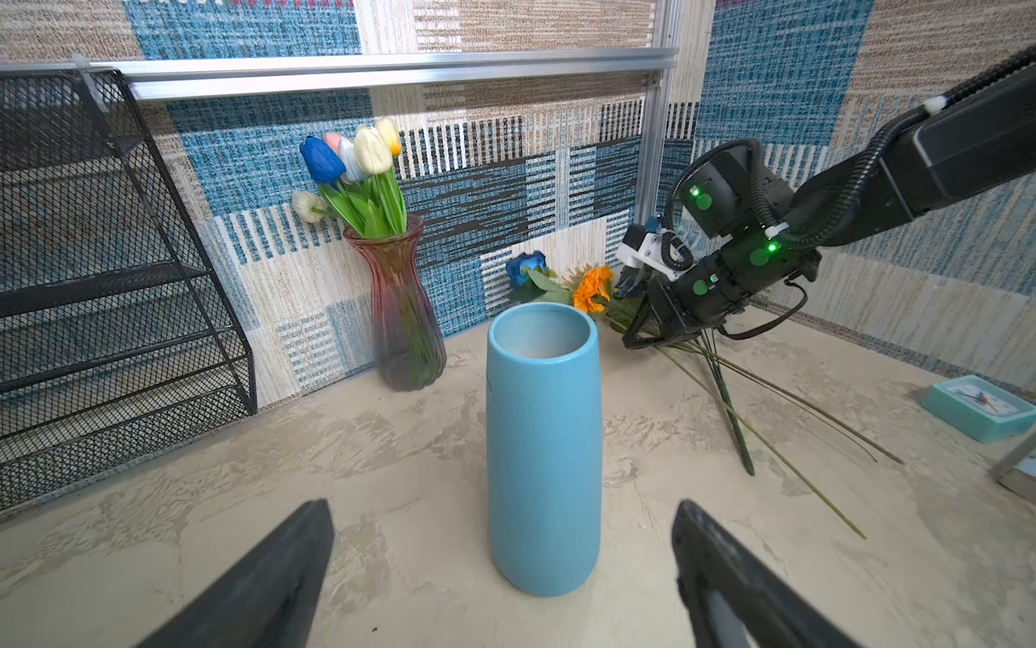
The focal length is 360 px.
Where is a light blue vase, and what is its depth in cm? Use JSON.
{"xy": [544, 419], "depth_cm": 21.7}
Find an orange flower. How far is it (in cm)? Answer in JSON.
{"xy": [595, 279], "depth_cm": 58.3}
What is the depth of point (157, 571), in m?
0.340
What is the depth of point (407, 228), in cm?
46.8
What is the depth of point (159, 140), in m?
0.387
